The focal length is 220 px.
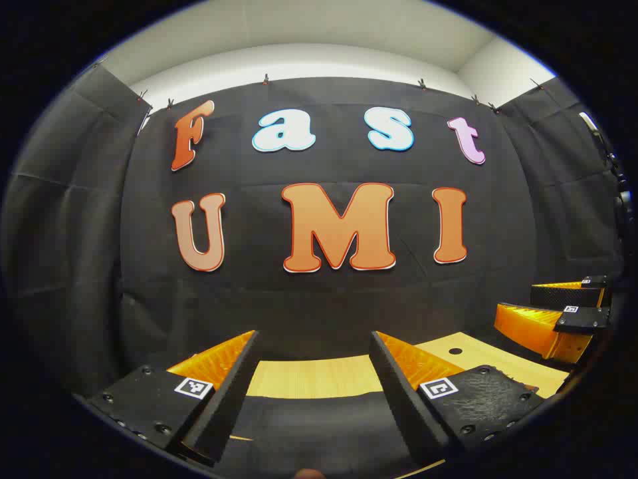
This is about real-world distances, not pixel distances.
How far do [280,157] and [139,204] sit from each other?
679 mm

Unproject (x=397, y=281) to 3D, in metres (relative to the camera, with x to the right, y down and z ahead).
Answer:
(0.276, 0.164, 0.696)

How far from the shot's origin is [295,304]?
70.4cm

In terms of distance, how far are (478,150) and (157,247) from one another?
1.44 meters

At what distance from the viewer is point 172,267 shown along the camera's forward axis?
70.0cm

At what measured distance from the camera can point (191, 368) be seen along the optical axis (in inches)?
3.08

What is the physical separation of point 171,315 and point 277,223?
65.0 centimetres

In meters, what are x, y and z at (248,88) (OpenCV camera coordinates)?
(-0.314, -0.788, 0.696)

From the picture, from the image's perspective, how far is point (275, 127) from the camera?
677mm

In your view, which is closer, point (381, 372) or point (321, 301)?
point (381, 372)

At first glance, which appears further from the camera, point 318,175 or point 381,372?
point 318,175

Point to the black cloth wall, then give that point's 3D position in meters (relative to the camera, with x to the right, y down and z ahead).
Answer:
(316, 313), at (-0.007, 0.292, 0.704)

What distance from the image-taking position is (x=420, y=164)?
2.243 feet

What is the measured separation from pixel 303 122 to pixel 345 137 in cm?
17.1

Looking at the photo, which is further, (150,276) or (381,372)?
(150,276)

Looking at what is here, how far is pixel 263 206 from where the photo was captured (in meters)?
0.70

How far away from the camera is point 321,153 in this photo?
685mm

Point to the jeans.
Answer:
(316,426)

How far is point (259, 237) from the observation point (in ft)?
2.31

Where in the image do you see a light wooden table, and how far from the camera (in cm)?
(309,376), 58.7 cm
